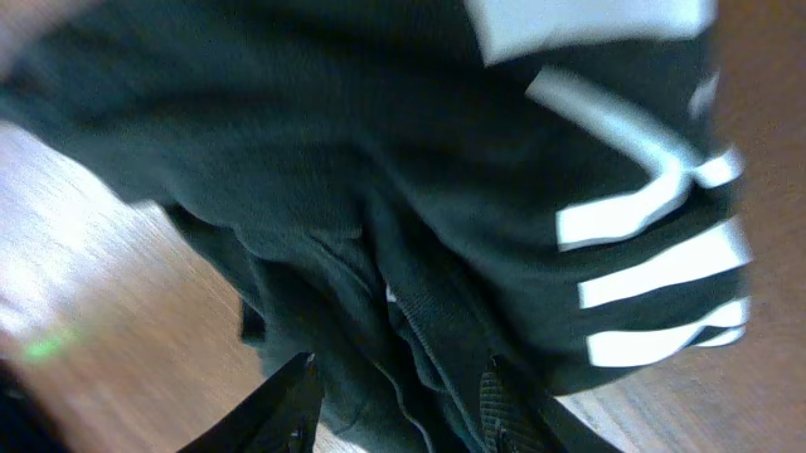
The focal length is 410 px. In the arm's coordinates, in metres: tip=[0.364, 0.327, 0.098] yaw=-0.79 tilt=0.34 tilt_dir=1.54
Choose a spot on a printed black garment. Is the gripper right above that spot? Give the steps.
Printed black garment: at (441, 266)
Where the gripper would land: (423, 321)
Gap right in the picture: about 0.004 m
Gap up in the picture: about 0.017 m
Picture right, in the arm's axes = (cos(yaw), sin(yaw)) = (cos(-0.79), sin(-0.79)) = (0.704, -0.710)
Picture up, in the arm's axes = (-sin(yaw), cos(yaw)) = (0.710, 0.704)
Move = gap right * picture right + gap up * picture up = 0.004 * (0.704, -0.710) + 0.017 * (0.710, 0.704) = (0.015, 0.009) m
Goal = tip + move = (0.364, 0.327) + (0.015, 0.009) = (0.379, 0.336) m
Distance to move = sqrt(0.015^2 + 0.009^2) = 0.017 m
Lined up (within 0.02 m)? 0.017 < 0.02, so yes
